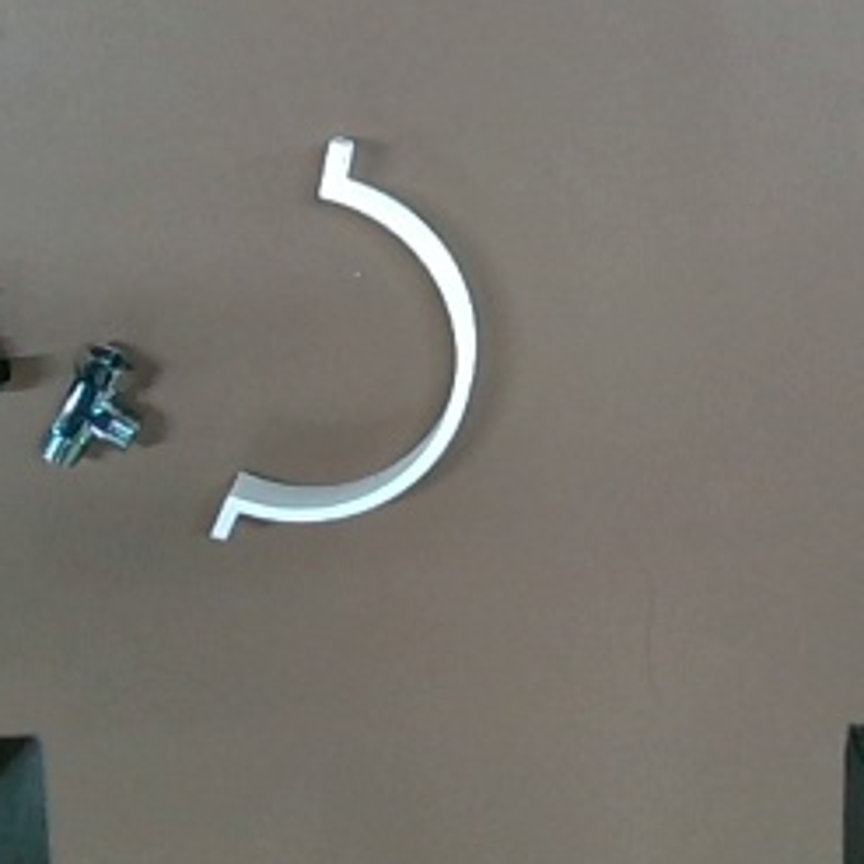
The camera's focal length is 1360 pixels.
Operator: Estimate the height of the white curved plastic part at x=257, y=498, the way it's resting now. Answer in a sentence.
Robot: It's 1.7cm tall.
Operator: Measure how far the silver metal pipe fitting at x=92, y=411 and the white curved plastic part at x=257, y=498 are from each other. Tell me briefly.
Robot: Somewhere around 8.6cm.
